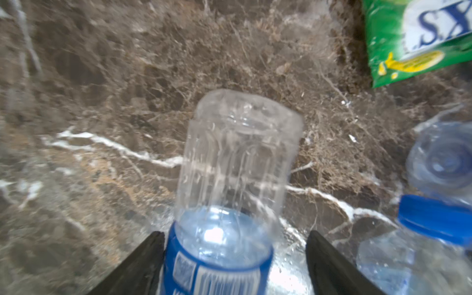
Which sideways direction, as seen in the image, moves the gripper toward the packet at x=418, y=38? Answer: right
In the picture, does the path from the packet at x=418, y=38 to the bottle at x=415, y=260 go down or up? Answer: down
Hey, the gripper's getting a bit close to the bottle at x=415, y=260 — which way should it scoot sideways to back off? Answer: left
